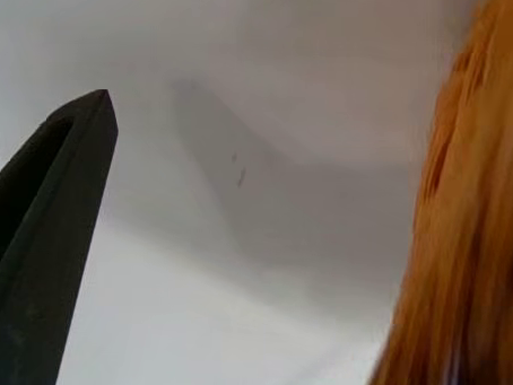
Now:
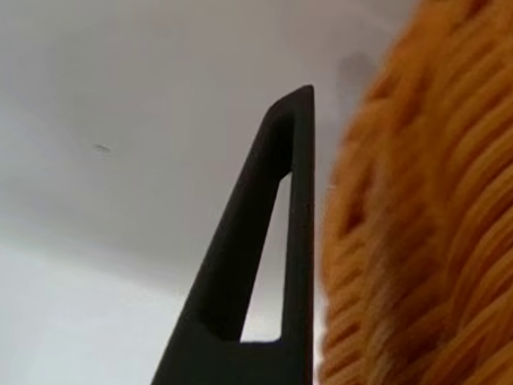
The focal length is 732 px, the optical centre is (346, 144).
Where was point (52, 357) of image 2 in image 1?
[149, 379]
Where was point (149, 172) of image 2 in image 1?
[283, 215]
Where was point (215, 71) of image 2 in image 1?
[368, 128]
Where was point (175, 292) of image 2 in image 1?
[280, 333]
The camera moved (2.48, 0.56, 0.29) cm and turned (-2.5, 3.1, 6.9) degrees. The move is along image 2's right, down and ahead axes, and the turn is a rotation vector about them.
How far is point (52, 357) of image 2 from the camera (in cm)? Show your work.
In image 1: (149, 379)
Lens distortion: small
Without the rotation = (149, 379) rotated by (2.5, -3.1, -6.9) degrees = (137, 372)
Disparity in x = 137 - 52 = 85 px
Pixels from centre = 137 - 346 = -209 px
Depth = (focal length × move right - pixels from centre × move ahead) / disparity = (732 × 2.48 - (-209) × 0.29) / 85 = (1815.36 - (-60.61)) / 85 = 1875.97 / 85 = 22.1 cm
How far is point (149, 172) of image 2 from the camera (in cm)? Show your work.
In image 1: (283, 215)
Lens distortion: small
Without the rotation = (283, 215) rotated by (2.5, -3.1, -6.9) degrees = (250, 193)
Disparity in x = 250 - 149 = 101 px
Pixels from centre = 250 - 346 = -96 px
Depth = (focal length × move right - pixels from centre × move ahead) / disparity = (732 × 2.48 - (-96) × 0.29) / 101 = (1815.36 - (-27.84)) / 101 = 1843.2 / 101 = 18.2 cm
